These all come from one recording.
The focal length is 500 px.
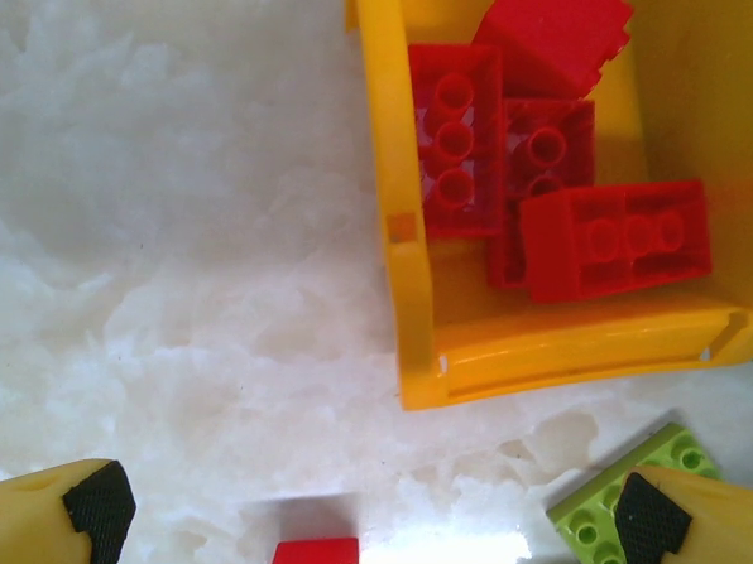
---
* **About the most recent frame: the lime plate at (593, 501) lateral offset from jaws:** Right 0.085 metres
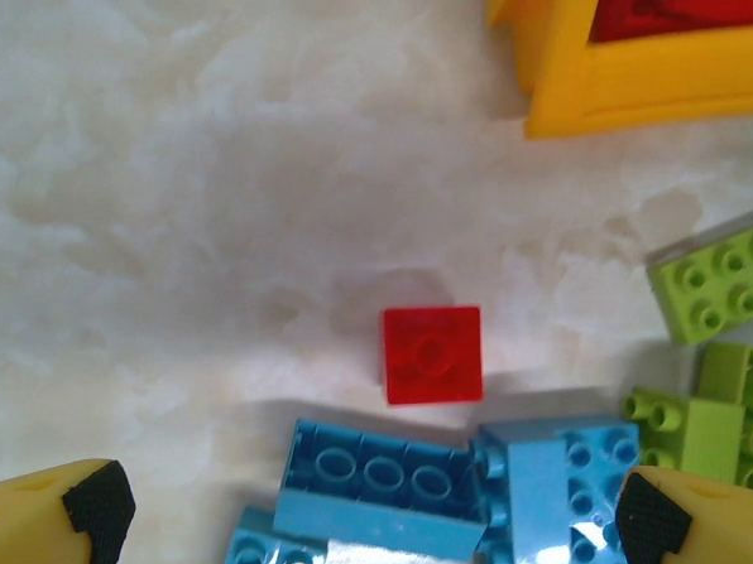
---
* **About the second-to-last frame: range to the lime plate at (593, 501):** 0.189 metres
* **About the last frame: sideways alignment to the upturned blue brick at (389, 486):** Right 0.006 metres
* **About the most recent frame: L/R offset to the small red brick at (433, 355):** Right 0.020 metres
